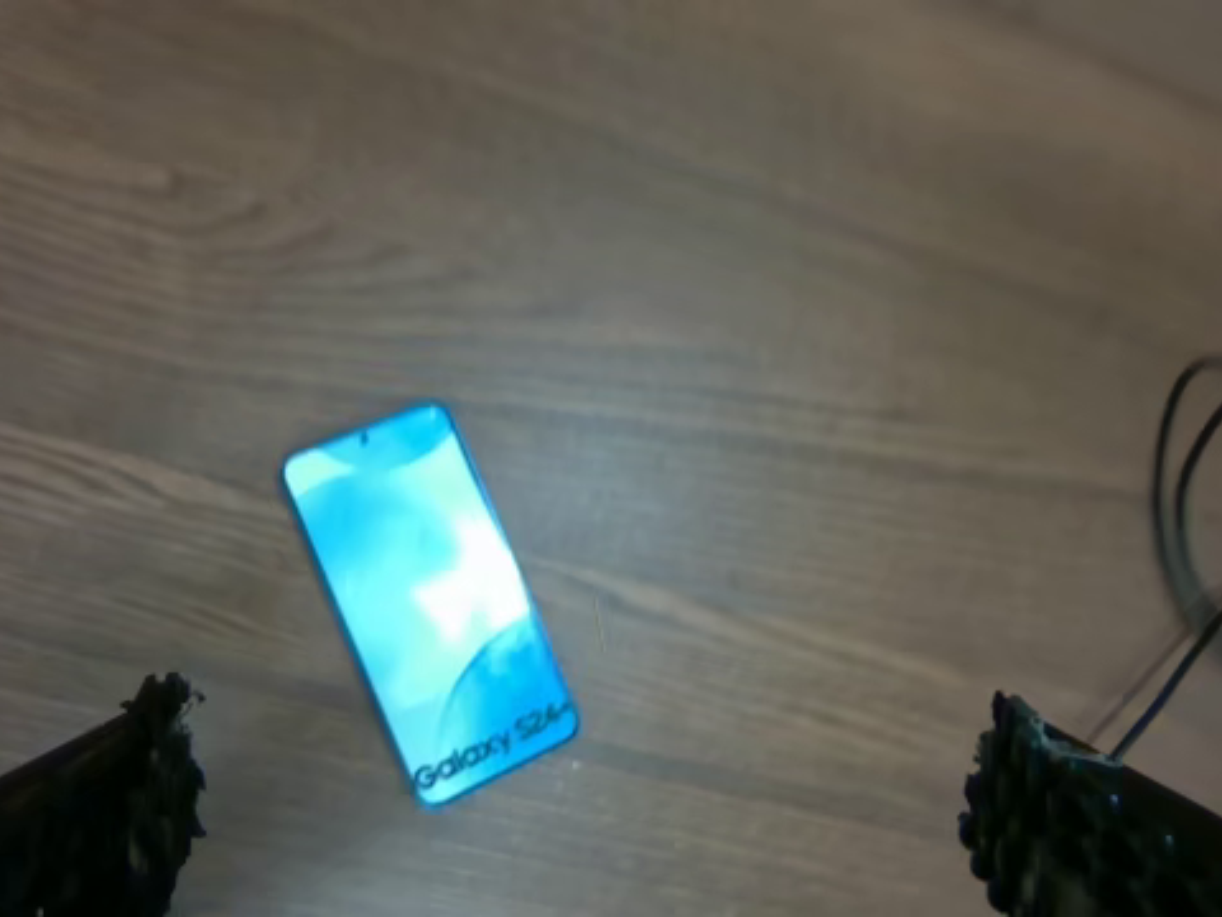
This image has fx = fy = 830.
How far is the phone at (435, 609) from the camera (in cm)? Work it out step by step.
Actual span ≈ 15.5 cm
Endpoints: (358, 431), (505, 770)
Span in pixels = √((505 − 358)² + (770 − 431)²) = 369 px
Depth = focal length × actual span / span in pixels = 830 × 15.5 / 369 = 34.9 cm
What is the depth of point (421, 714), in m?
0.339
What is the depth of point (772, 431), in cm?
40.6
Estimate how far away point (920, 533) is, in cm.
41.9
